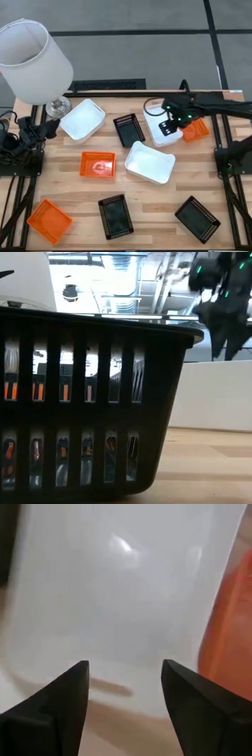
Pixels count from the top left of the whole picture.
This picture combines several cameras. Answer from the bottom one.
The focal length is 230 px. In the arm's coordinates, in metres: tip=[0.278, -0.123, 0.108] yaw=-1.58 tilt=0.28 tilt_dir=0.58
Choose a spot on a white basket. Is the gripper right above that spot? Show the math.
White basket: at (116, 595)
Spot straight below the gripper: (132, 634)
Gap right in the picture ≈ -0.017 m
Gap up in the picture ≈ 0.038 m
Picture right, in the arm's axes = (cos(yaw), sin(yaw)) = (cos(-1.58), sin(-1.58)) = (-0.009, -1.000)
Picture up, in the arm's axes = (-sin(yaw), cos(yaw)) = (1.000, -0.009)
Move = gap right × picture right + gap up × picture up = -0.017 × (-0.009, -1.000) + 0.038 × (1.000, -0.009) = (0.038, 0.017) m
Target = tip + move = (0.278, -0.123) + (0.038, 0.017) = (0.316, -0.106) m
Length of the move = √(0.038² + 0.017²) = 0.042 m
Lined up (within 0.02 m)? 0.042 ≥ 0.02, so no
